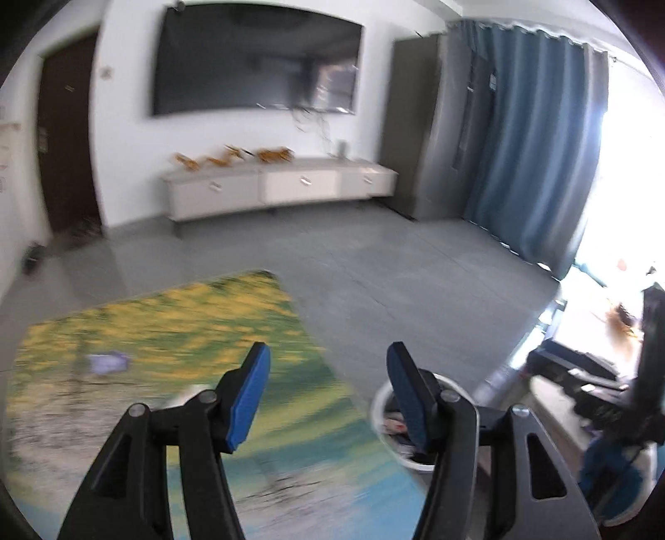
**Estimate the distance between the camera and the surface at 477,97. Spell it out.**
One hundred fifty-six centimetres.

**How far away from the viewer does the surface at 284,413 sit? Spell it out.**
Twenty-six centimetres.

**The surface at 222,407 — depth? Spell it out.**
Seven centimetres.

